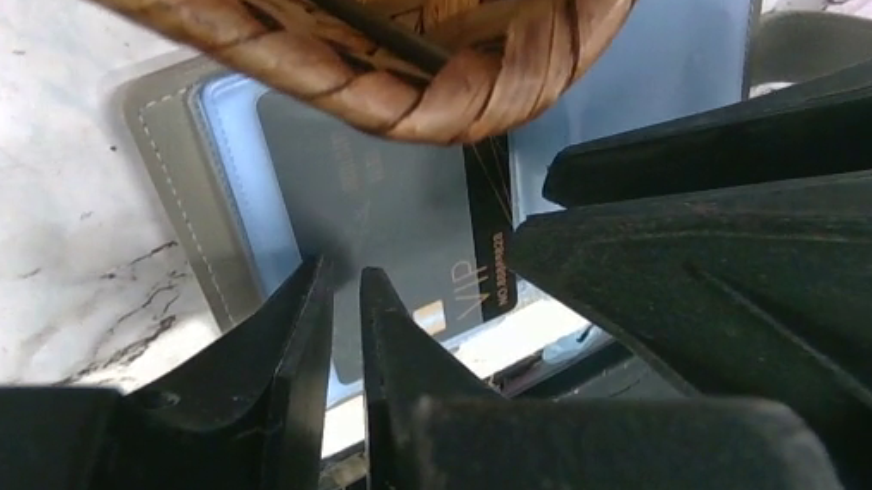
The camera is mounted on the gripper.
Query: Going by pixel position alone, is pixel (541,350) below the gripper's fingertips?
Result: yes
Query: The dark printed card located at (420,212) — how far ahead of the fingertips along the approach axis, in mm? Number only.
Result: 17
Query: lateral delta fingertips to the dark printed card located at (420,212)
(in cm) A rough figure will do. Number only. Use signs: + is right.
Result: 2
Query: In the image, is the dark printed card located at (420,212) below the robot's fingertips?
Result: no
